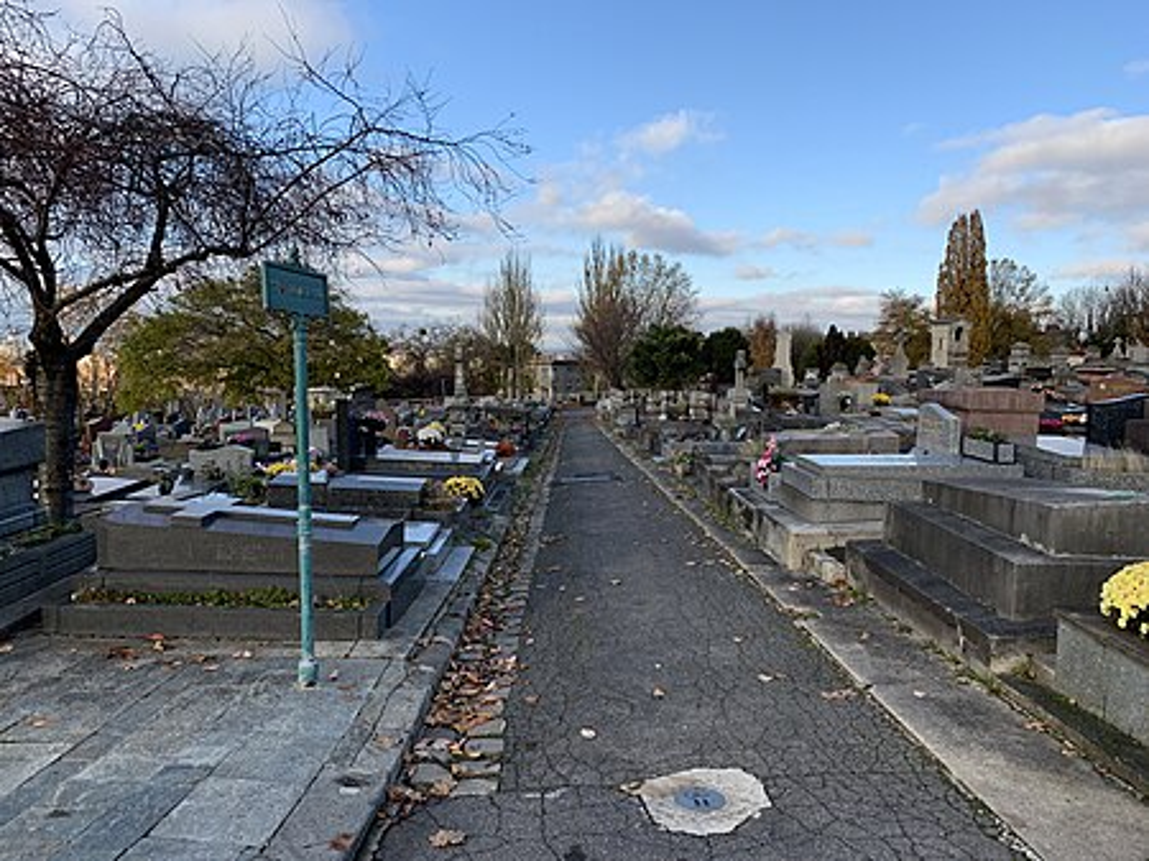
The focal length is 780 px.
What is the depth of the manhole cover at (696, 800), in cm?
340.0
